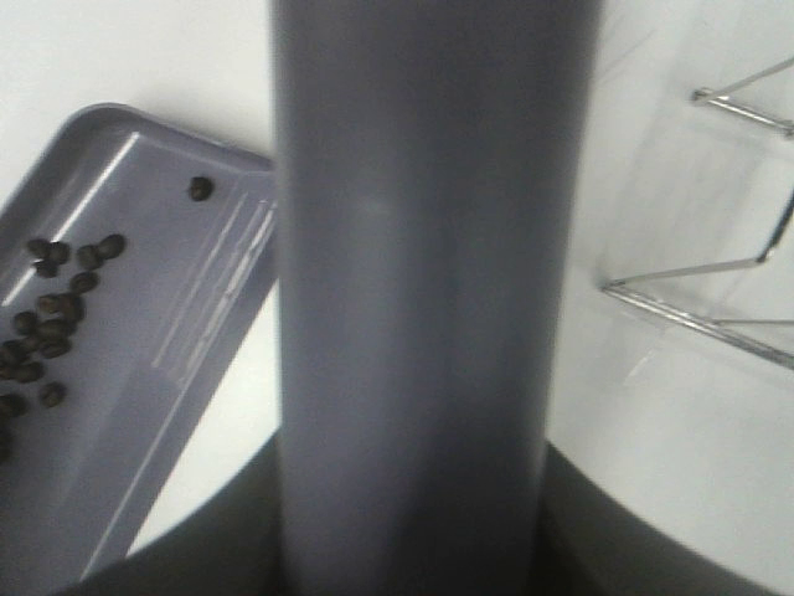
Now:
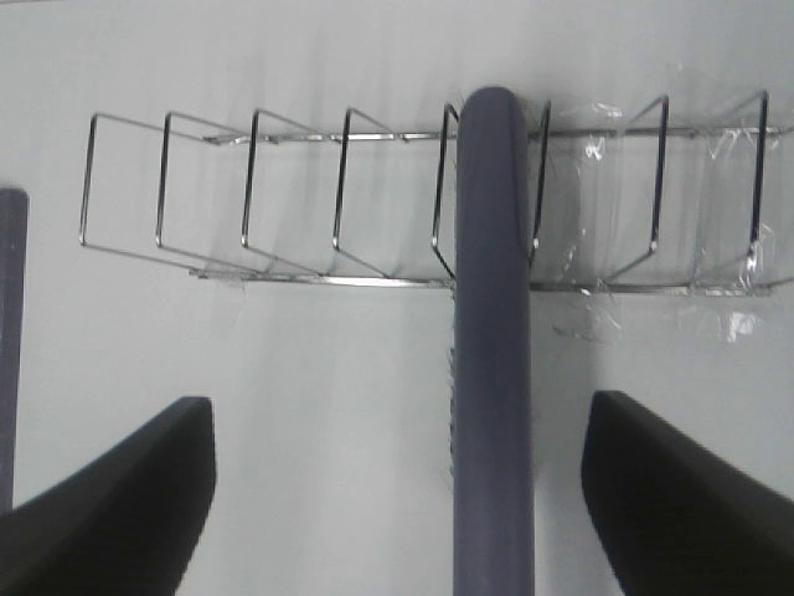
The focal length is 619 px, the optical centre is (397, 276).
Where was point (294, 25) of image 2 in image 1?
out of view
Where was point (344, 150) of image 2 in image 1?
out of view
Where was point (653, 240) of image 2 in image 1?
out of view
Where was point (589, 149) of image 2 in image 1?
out of view
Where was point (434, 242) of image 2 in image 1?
out of view
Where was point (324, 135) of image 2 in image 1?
out of view
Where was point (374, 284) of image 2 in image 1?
out of view
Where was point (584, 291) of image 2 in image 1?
out of view
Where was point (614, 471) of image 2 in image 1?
on the gripper
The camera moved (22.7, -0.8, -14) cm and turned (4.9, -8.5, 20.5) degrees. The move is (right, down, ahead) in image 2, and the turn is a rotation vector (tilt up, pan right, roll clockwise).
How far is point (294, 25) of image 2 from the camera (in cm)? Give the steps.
In image 1: out of view, so can't triangulate
Depth by eye ≈ 36.1 cm
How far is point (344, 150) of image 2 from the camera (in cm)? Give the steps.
In image 1: out of view, so can't triangulate
Depth by eye ≈ 30.5 cm
